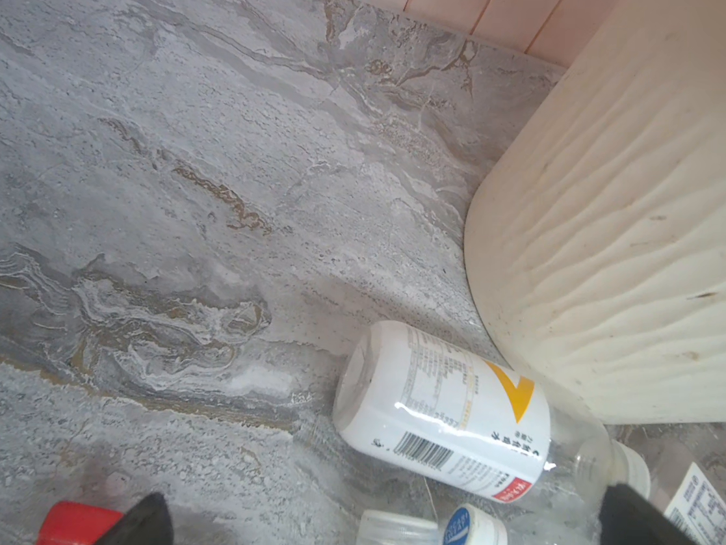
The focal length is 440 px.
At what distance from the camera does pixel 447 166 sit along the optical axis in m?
0.36

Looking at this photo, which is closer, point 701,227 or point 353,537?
point 701,227

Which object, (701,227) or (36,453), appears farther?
(36,453)

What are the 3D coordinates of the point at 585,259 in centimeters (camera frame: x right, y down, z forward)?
(11.1, -0.6, 21.2)

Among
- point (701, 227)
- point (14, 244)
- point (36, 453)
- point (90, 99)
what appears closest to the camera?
point (701, 227)

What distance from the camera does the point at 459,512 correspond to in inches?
9.32

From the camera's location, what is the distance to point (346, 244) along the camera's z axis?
12.02 inches

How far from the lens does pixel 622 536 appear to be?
0.08 m

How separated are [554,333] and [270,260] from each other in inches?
7.06

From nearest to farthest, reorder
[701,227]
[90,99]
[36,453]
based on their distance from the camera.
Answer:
[701,227] → [36,453] → [90,99]

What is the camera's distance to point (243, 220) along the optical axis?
290 millimetres

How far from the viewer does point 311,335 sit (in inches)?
10.86

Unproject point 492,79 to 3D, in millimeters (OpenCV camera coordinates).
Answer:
(126, -175, 413)

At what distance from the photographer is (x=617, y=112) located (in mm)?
184

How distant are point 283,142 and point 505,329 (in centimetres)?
20.0

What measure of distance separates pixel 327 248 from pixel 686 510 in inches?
12.18

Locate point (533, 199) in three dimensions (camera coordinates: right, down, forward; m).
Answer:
(0.098, -0.039, 0.244)

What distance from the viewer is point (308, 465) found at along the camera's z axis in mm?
250

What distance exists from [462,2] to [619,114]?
1.035ft

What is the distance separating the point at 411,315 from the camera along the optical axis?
0.30 metres

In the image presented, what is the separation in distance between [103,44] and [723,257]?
0.37 metres

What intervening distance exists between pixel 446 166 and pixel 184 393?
246 mm

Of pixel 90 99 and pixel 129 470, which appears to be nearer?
pixel 129 470
